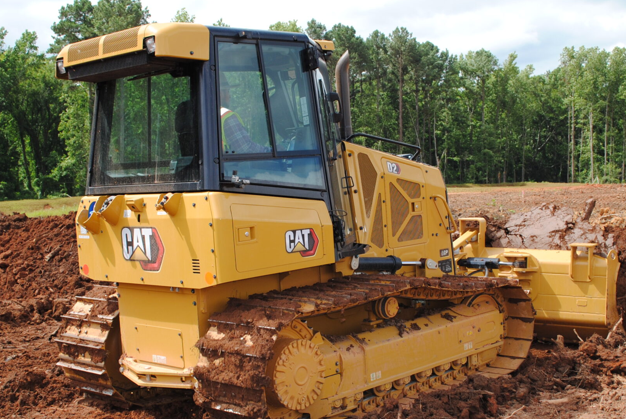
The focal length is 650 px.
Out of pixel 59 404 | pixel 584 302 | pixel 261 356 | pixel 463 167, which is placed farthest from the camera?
pixel 463 167

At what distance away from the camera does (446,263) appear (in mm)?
7768

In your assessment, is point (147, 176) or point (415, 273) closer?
point (147, 176)

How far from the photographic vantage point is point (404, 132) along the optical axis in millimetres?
56967

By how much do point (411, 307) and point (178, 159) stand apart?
294cm

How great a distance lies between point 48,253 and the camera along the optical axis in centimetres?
1335

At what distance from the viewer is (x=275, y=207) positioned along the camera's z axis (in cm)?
493

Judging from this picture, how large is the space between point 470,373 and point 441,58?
166 ft

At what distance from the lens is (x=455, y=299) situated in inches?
266

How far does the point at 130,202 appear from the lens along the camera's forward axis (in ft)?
16.1

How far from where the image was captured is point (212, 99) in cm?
469

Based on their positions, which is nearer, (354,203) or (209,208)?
(209,208)

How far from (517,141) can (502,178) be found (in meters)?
3.92

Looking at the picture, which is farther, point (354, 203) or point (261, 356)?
point (354, 203)

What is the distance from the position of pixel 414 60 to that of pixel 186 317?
50.2 m

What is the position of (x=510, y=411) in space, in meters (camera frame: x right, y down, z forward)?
(1.76, 1.80, 5.67)

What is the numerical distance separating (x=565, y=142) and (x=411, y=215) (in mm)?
65881

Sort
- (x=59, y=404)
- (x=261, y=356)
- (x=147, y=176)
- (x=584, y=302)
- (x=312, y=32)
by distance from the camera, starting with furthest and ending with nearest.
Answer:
(x=312, y=32), (x=584, y=302), (x=59, y=404), (x=147, y=176), (x=261, y=356)

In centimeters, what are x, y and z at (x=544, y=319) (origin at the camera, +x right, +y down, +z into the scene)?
(291, 138, 803)

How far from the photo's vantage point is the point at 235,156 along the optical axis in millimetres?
4791

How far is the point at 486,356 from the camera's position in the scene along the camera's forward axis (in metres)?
7.00

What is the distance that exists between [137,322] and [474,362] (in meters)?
3.58

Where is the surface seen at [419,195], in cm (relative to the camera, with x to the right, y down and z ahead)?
(120, -15, 724)
